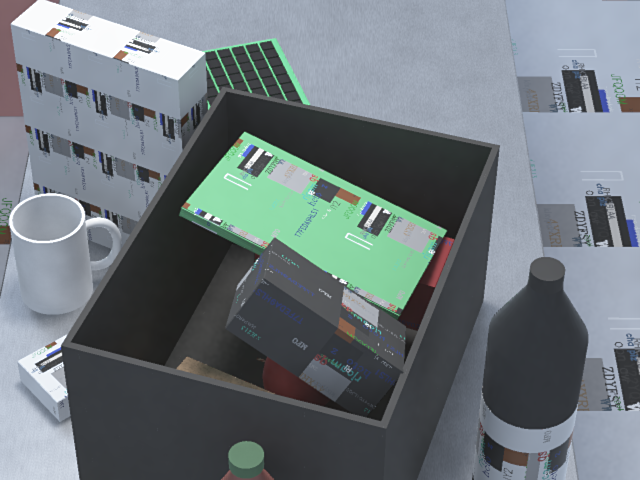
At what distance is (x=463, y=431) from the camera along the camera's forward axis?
5.479 ft

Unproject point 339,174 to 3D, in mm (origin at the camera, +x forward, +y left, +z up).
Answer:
(1750, -21, 70)

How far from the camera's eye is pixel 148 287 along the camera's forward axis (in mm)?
1624

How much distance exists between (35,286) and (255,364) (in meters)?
0.253

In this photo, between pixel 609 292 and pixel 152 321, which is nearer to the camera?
pixel 152 321

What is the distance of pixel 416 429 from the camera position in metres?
1.546

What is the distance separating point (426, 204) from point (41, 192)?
17.63 inches

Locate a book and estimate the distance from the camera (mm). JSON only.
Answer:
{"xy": [316, 221], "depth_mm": 1606}

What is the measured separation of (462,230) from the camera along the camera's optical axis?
1567 mm

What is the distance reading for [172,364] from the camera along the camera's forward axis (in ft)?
5.681

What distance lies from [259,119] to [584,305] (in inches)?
50.71

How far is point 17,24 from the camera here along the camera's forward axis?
1714 millimetres

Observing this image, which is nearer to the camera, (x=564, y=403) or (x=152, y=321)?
(x=564, y=403)

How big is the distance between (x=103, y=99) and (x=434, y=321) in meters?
0.452

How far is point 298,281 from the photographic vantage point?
56.83 inches

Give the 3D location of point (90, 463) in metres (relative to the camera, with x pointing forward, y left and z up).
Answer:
(1.551, 0.217, -0.211)

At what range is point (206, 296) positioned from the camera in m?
1.808

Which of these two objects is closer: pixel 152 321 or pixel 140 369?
pixel 140 369
